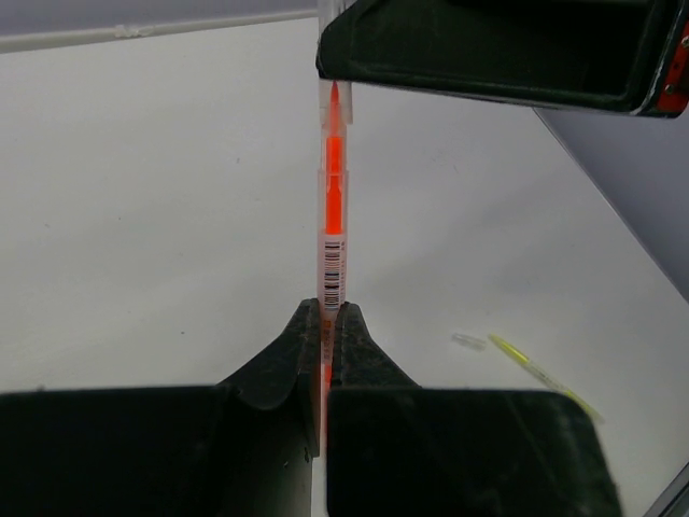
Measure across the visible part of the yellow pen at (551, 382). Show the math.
True size ≈ 14.9 cm
Edge pixels: (489, 334), (601, 421)
Size in pixels = √((601 - 489)² + (421 - 334)²) = 142 px
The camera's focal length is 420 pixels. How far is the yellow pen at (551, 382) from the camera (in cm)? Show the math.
Depth = focal length · true size / size in pixels = 420 · 14.9 / 142 = 44.1 cm
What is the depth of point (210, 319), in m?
0.367
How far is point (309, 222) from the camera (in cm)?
43.9
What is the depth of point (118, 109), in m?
0.431
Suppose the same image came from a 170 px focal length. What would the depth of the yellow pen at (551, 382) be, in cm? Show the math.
Depth = focal length · true size / size in pixels = 170 · 14.9 / 142 = 17.8 cm
